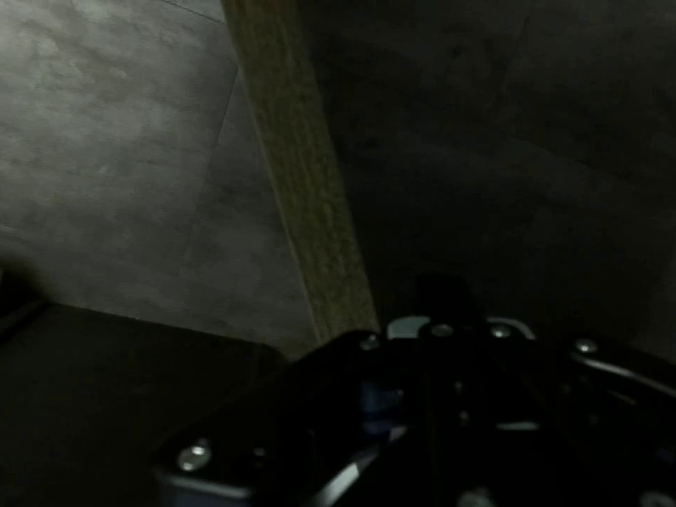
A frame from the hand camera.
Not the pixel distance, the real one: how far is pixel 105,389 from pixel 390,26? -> 745 millimetres
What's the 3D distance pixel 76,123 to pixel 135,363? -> 435 millimetres
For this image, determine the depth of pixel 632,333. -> 1059 millimetres
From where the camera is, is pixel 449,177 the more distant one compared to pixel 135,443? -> yes
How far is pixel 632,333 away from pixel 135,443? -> 957 millimetres
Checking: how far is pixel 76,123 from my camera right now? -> 917 millimetres
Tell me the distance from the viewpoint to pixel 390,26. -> 898 millimetres
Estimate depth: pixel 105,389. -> 756 millimetres
